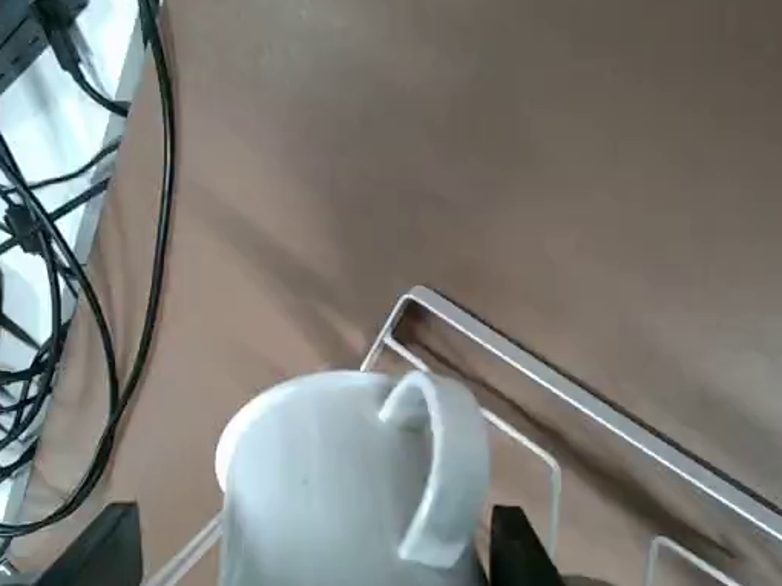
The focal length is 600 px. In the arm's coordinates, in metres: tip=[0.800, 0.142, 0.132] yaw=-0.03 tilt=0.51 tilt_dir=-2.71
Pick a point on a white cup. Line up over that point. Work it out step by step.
White cup: at (353, 473)
Spot straight below the gripper: (319, 514)
Error right in the image ≈ 0.010 m
Error up in the image ≈ 0.017 m
Image right, in the arm's axes = (cos(yaw), sin(yaw)) = (cos(-0.03), sin(-0.03)) = (1.000, -0.030)
Image up, in the arm's axes = (-sin(yaw), cos(yaw)) = (0.030, 1.000)
Move = error right × image right + error up × image up = 0.010 × (1.000, -0.030) + 0.017 × (0.030, 1.000) = (0.011, 0.017) m
Target = tip + move = (0.800, 0.142) + (0.011, 0.017) = (0.811, 0.159) m
Distance to move = √(0.011² + 0.017²) = 0.02025 m
Lined up before the move (within 0.02 m)? 0.02025 ≥ 0.02, so no
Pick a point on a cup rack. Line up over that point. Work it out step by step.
Cup rack: at (683, 465)
Spot straight below the gripper: (319, 514)
Error right in the image ≈ 0.092 m
Error up in the image ≈ -0.039 m (measured in the arm's xy plane; from this camera angle, the point appears above the landing spot)
Image right, in the arm's axes = (cos(yaw), sin(yaw)) = (cos(-0.03), sin(-0.03)) = (1.000, -0.030)
Image up, in the arm's axes = (-sin(yaw), cos(yaw)) = (0.030, 1.000)
Move = error right × image right + error up × image up = 0.092 × (1.000, -0.030) + (-0.039) × (0.030, 1.000) = (0.091, -0.042) m
Target = tip + move = (0.800, 0.142) + (0.091, -0.042) = (0.891, 0.100) m
Distance to move = √(0.091² + (-0.042)²) = 0.100 m
Lined up before the move (within 0.02 m)? 0.100 ≥ 0.02, so no
